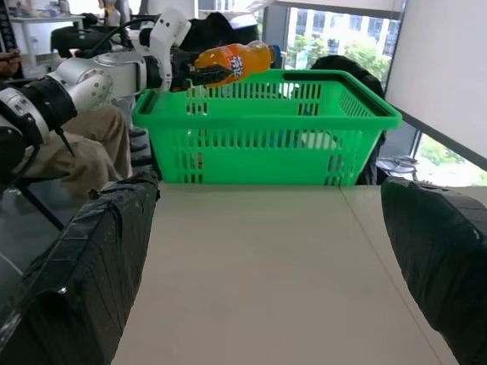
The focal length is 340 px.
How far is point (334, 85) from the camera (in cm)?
74.8
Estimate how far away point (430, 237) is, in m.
0.075
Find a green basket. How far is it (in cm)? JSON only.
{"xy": [263, 141], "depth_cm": 53.0}
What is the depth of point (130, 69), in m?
0.427
